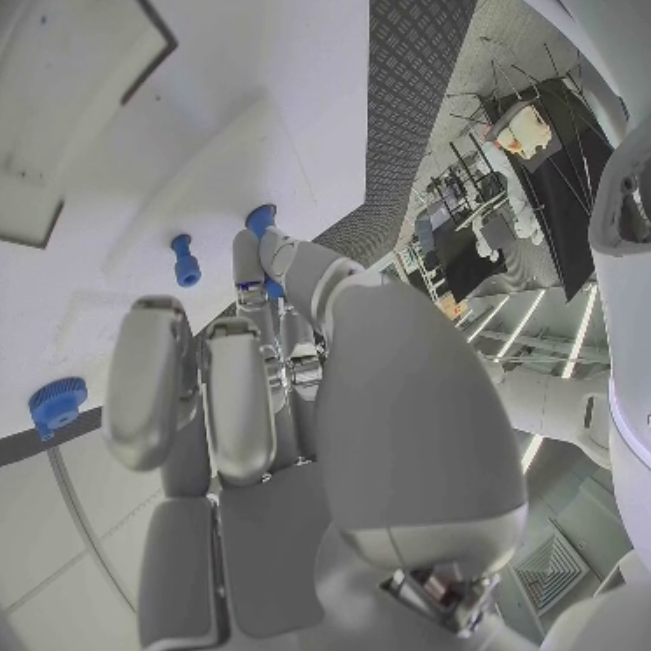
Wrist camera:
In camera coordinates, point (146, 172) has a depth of 3 inches.
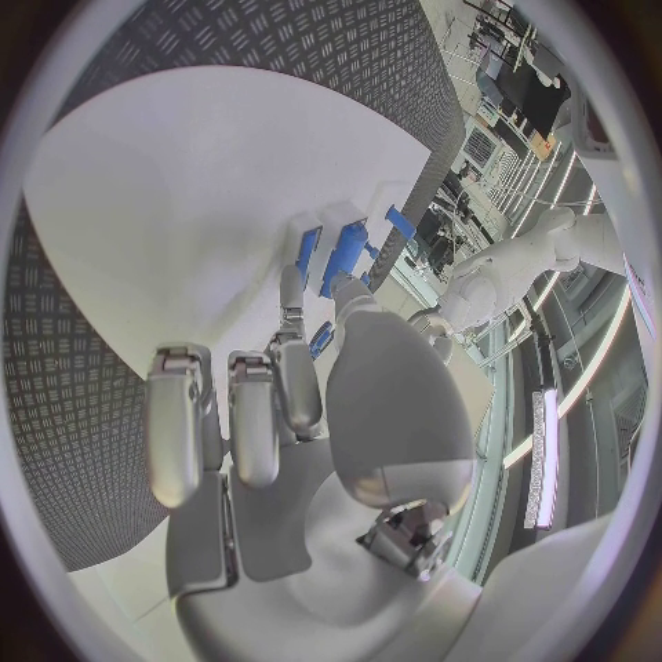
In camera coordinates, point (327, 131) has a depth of 3 inches.
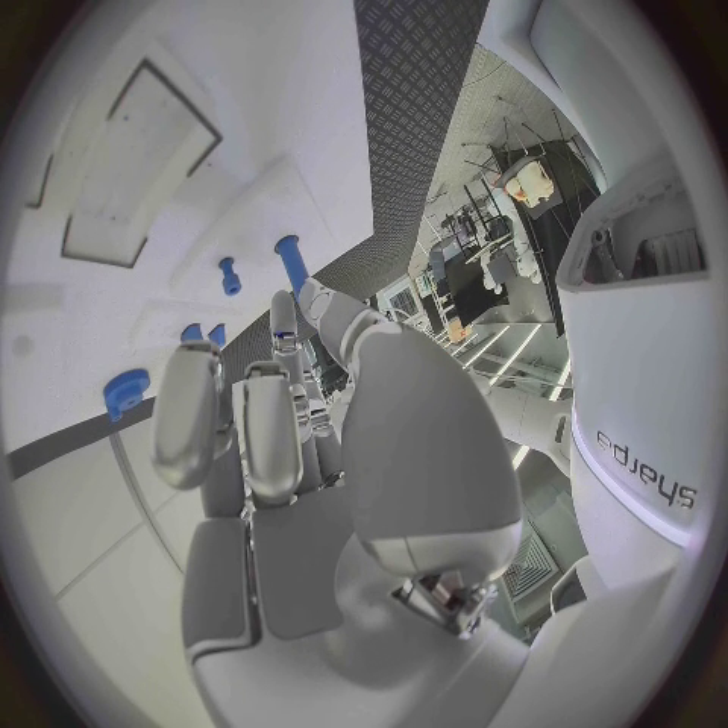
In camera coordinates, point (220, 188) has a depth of 3 inches.
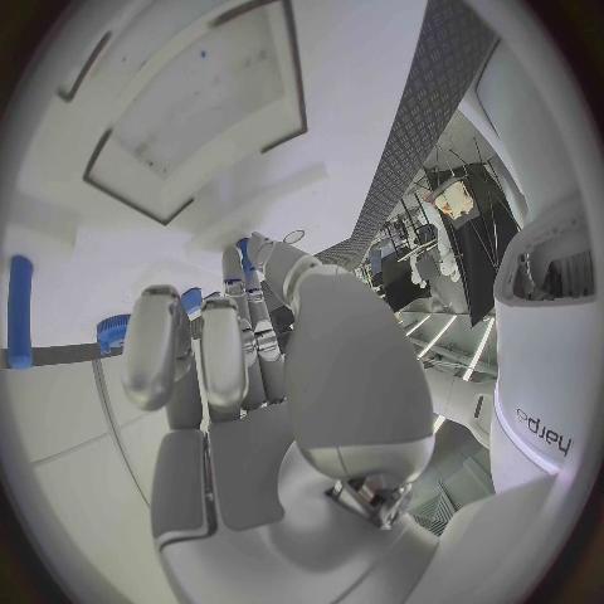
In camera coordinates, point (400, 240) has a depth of 80 inches.
